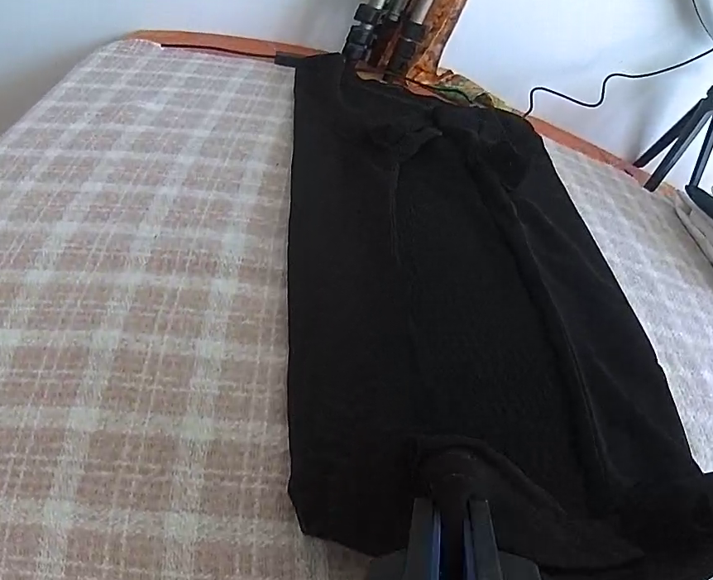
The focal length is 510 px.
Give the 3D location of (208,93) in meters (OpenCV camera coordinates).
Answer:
(-0.127, -0.167, 0.394)

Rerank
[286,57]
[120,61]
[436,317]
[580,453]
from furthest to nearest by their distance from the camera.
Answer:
[286,57], [120,61], [436,317], [580,453]

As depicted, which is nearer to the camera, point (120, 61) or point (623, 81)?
point (120, 61)

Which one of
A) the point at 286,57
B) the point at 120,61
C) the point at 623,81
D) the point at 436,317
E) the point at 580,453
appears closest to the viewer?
the point at 580,453

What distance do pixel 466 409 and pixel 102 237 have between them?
20.4 centimetres

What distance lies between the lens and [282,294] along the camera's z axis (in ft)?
0.811

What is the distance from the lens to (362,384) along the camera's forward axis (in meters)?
0.211

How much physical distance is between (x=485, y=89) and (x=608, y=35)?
175 mm

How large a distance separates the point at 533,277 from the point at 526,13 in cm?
39.7

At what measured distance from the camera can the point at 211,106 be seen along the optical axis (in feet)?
1.234

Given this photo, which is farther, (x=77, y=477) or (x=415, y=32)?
(x=415, y=32)

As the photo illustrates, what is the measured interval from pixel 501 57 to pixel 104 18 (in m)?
0.480

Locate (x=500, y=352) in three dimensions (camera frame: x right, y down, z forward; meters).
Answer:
(0.073, 0.031, 0.251)

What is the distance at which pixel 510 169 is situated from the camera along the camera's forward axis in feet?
1.279

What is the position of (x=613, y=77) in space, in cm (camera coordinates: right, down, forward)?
(31.6, -29.2, 56.2)

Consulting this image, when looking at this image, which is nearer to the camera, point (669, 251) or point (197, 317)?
point (197, 317)

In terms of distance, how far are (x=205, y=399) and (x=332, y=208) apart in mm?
141

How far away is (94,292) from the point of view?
0.220 m

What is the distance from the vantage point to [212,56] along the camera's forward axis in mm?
459

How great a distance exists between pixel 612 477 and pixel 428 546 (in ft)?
0.483

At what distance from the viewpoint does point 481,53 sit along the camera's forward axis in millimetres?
556

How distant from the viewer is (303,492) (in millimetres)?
172

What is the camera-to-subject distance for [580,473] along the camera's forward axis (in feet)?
0.676
